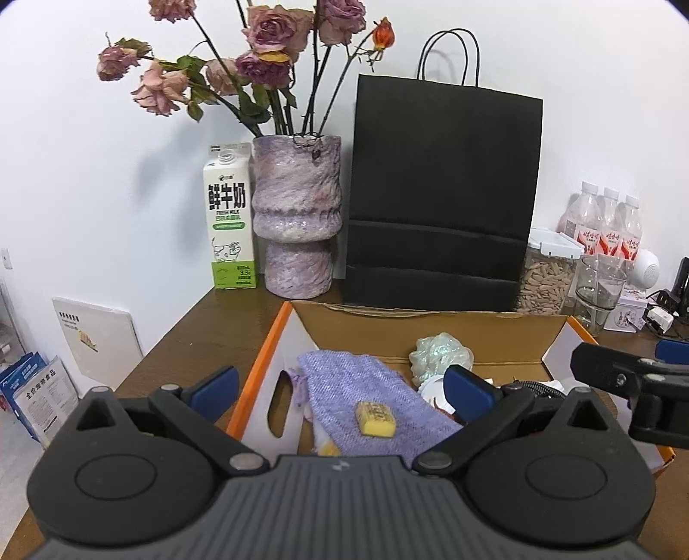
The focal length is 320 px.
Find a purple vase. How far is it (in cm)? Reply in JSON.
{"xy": [297, 197], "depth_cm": 41.2}
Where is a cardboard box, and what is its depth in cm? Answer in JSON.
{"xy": [510, 346], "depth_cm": 33.6}
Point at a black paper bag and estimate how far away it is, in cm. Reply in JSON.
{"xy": [446, 158], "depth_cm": 38.0}
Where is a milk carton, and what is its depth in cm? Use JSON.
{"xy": [226, 173], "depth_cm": 44.0}
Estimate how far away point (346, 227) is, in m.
0.511
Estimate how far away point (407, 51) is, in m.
0.407
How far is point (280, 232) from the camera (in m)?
0.432
